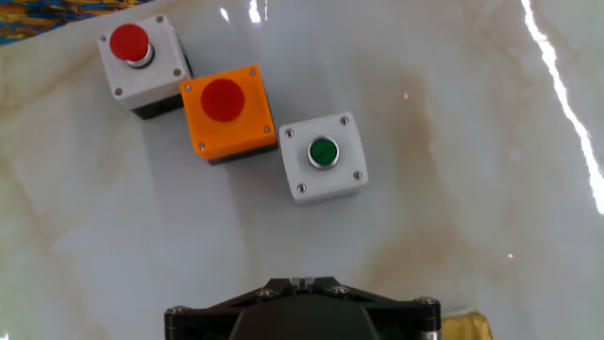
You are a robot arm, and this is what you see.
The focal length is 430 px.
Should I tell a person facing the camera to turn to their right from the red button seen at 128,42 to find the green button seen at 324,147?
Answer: No.
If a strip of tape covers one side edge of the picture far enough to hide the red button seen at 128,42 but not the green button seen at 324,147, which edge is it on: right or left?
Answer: Left.
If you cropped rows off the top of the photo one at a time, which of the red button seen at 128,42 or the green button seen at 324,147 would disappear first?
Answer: The red button.
